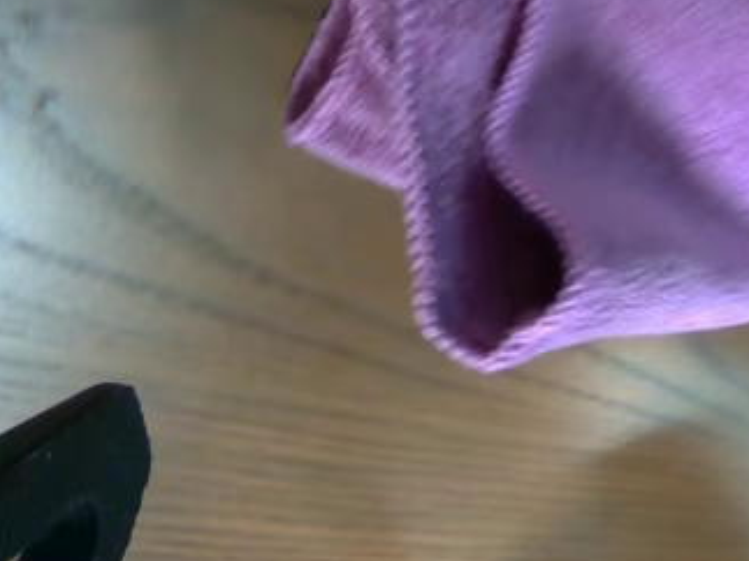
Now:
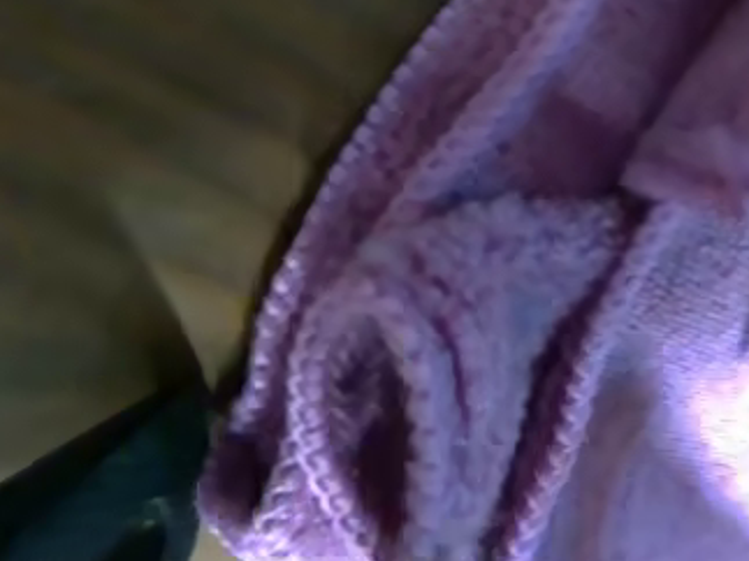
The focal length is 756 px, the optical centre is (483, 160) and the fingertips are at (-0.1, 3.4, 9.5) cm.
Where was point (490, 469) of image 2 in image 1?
[473, 26]
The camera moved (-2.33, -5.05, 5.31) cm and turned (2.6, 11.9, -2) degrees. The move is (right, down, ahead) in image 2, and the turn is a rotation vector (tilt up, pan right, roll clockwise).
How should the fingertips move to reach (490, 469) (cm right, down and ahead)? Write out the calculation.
Match in image 1: (473, 26)
Lens distortion: small
With the camera's turn undone = (473, 26) rotated by (-2.6, -11.9, 2) degrees = (318, 55)
Shift in y = 55 - 469 = -414 px
Pixels from centre = 55 - 160 = -105 px
Depth = (focal length × move down - pixels from centre × move ahead) / shift = (756 × (-5.05) - (-105) × 5.31) / (-414) = (-3817.8 - (-557.55)) / (-414) = -3260.25 / (-414) = 7.9 cm
Right of the camera = (x - centre x) × depth / focal length = (490 - 483) × 7.9 / 756 = 0.1 cm
Down from the camera = (y - centre y) × depth / focal length = (469 - 160) × 7.9 / 756 = 3.2 cm
From the fingertips = (right, down, depth) - fingertips = (0.1, 3.2, 7.9) - (-0.1, 3.4, 9.5) = (0.2, -0.2, -1.6) cm
Between the fingers? yes
